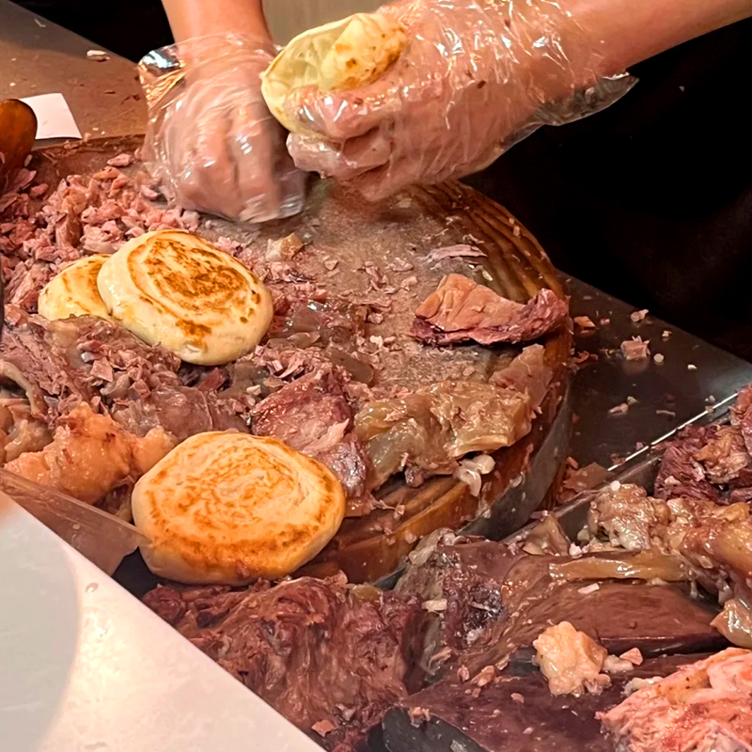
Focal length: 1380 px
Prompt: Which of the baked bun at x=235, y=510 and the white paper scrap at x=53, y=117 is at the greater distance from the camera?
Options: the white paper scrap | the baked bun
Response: the white paper scrap

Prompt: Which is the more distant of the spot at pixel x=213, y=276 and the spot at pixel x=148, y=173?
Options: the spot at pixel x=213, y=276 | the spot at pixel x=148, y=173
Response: the spot at pixel x=148, y=173

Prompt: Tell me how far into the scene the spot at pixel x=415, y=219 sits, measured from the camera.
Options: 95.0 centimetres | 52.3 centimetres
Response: 95.0 centimetres

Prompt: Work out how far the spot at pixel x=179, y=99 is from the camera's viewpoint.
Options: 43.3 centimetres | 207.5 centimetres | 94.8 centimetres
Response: 94.8 centimetres

